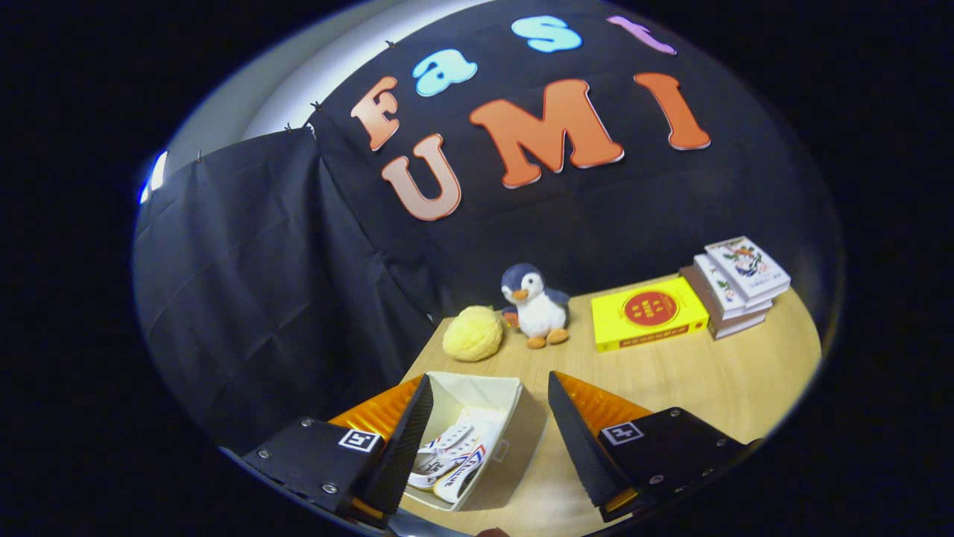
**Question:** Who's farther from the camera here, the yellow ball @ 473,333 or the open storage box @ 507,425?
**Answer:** yellow ball

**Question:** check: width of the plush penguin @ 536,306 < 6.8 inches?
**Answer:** yes

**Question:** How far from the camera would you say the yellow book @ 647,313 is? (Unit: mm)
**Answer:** 445

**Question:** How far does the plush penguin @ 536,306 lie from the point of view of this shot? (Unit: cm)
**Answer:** 54.2

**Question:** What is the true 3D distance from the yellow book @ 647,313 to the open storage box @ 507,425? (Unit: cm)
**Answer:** 40.1

